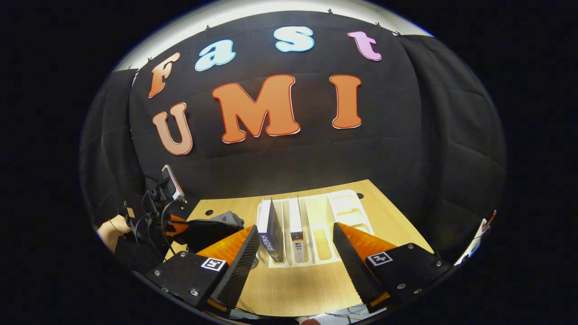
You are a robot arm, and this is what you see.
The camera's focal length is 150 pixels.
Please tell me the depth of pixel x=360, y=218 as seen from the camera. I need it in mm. 389 mm
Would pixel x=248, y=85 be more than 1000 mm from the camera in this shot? no
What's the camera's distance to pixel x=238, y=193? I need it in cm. 81 cm
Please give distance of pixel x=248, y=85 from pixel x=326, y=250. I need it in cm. 79 cm
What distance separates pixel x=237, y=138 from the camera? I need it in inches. 24 in
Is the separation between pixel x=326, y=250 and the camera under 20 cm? no
